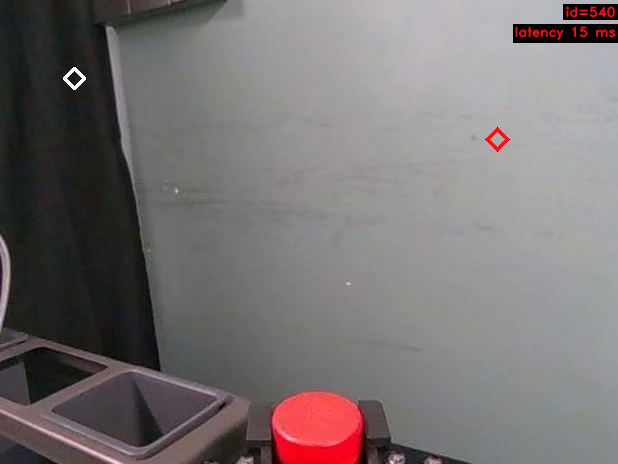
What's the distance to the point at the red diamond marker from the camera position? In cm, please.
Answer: In camera coordinates, the point at the red diamond marker has a depth of 64.2 cm.
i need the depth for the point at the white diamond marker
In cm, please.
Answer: From where the picture was taken, the point at the white diamond marker is about 84.7 cm away.
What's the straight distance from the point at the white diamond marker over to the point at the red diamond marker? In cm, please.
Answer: Taking depth into account, the point at the white diamond marker and the point at the red diamond marker are 67.1 cm apart.
